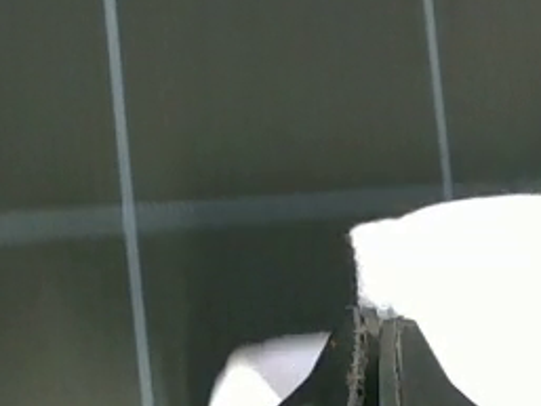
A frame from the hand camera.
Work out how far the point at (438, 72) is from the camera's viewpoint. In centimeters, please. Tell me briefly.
Along the camera's viewing axis, the point at (438, 72) is 27.9 cm out.
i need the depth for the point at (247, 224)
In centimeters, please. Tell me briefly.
Along the camera's viewing axis, the point at (247, 224) is 25.3 cm out.
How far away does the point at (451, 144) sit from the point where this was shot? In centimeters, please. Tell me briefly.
The point at (451, 144) has a depth from the camera of 27.7 cm.
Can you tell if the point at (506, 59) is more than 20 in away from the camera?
no
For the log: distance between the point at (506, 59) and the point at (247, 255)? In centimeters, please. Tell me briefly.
As the crow flies, the point at (506, 59) to the point at (247, 255) is 11.8 cm.
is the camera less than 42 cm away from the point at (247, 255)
yes
